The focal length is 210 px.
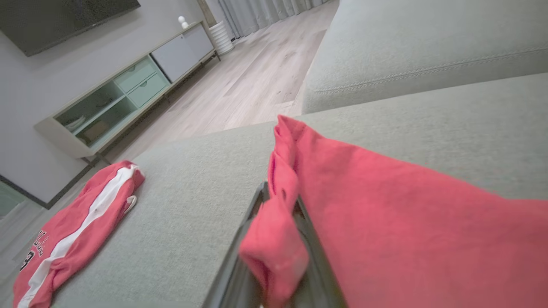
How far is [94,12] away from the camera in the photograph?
5.758 feet

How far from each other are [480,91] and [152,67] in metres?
2.381

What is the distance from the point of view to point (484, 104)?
0.652ft

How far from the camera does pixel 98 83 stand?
1625mm

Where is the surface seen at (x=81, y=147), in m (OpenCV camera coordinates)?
(-1.472, -0.179, 1.551)

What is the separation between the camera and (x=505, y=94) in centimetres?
19.9

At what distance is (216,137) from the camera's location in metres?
0.402

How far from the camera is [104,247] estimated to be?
27.5cm

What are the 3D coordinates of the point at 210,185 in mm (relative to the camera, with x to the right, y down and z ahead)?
(-82, 19, 270)

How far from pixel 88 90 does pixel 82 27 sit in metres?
0.611

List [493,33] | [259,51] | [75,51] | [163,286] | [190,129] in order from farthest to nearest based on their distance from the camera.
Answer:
[259,51] → [75,51] → [190,129] → [493,33] → [163,286]

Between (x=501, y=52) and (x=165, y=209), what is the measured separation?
1.778ft

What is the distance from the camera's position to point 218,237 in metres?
0.203

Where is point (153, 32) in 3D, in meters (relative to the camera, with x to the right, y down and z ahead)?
(-1.365, -1.558, 2.301)

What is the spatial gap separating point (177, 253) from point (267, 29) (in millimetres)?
3516

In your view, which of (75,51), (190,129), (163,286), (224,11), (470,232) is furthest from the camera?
(224,11)

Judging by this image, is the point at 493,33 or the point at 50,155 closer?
the point at 493,33

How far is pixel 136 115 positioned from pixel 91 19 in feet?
3.022

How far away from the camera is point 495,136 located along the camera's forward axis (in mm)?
165

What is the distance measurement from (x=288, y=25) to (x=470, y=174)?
3110 millimetres

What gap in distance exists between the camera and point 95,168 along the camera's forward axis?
1752mm

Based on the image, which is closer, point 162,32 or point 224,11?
point 162,32

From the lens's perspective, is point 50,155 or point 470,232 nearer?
point 470,232
